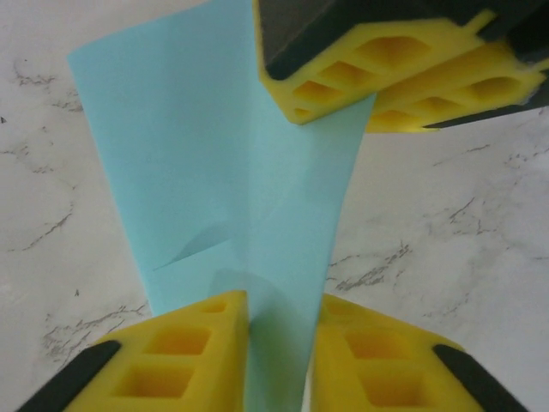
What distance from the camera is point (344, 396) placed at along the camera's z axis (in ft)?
0.162

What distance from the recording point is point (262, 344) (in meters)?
0.095

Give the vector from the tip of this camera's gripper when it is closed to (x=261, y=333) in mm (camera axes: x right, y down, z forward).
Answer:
(-4, 7, 1)

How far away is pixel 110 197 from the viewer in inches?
4.74

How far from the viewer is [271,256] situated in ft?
0.334

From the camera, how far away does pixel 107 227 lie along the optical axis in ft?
0.385

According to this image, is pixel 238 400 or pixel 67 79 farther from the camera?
pixel 67 79

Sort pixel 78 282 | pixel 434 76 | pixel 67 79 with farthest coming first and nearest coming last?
pixel 67 79, pixel 78 282, pixel 434 76

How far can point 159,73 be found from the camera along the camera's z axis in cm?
13.2

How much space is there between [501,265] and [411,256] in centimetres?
3.2

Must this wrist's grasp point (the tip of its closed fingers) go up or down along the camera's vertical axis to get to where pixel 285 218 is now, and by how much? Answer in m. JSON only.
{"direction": "up", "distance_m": 0.025}

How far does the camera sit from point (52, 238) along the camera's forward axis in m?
0.116

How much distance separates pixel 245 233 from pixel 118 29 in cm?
10.4

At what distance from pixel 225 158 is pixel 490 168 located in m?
0.101

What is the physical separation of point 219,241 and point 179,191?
0.076 feet

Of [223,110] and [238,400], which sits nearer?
[238,400]

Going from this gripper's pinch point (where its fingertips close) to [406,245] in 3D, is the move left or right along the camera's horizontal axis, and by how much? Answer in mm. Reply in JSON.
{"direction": "right", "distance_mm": 46}

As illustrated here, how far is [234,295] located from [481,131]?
116 millimetres

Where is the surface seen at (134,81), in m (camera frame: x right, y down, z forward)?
(-0.055, -0.049, 0.132)

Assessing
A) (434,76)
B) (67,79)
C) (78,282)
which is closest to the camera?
(434,76)

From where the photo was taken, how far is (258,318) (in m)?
0.098

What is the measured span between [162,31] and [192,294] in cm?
10.7

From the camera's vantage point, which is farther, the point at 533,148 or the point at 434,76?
the point at 533,148

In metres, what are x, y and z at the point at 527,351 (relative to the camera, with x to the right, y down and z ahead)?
(0.084, 0.049, 0.110)

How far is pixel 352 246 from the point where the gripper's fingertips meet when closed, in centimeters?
3.8

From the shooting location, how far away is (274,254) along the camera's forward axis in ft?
0.331

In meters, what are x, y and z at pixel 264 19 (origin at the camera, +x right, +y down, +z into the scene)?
(-0.002, -0.037, 0.067)
